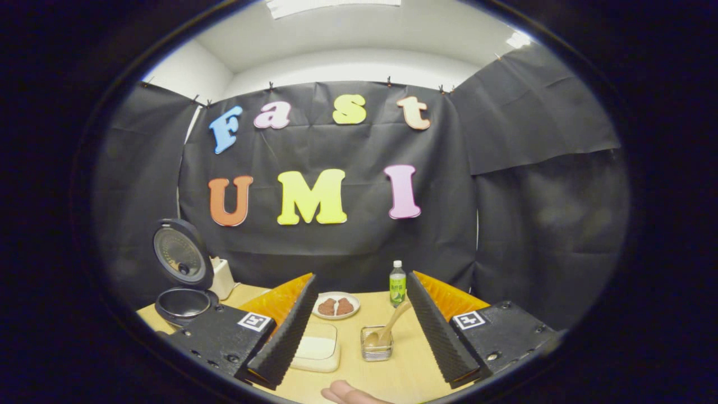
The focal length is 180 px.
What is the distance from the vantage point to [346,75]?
100.6 centimetres

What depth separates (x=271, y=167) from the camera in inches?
34.35

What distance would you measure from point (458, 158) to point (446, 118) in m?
0.349

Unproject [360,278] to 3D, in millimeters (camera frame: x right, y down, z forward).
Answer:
(1, 425, 862)

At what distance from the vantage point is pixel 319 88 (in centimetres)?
94.2

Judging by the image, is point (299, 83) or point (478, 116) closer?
point (478, 116)

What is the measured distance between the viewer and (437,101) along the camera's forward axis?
3.238 ft

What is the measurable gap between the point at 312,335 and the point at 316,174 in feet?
2.719

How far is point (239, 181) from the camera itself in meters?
0.816

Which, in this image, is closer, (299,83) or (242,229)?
(242,229)

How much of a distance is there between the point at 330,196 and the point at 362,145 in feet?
1.199

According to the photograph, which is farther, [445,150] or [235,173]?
[445,150]

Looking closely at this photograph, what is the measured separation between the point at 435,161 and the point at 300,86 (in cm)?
105.7

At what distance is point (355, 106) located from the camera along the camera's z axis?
0.968 m

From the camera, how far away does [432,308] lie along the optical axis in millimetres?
85

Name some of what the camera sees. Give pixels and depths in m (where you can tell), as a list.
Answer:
- bottle (397,283): 0.601 m
- white container (317,349)
- plate (335,307): 0.603 m
- chopstick holder (376,350)
- wooden spoon (387,331): 0.346 m

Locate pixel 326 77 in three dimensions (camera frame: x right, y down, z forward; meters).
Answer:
(-0.250, -1.096, 0.982)

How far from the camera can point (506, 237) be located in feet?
2.262
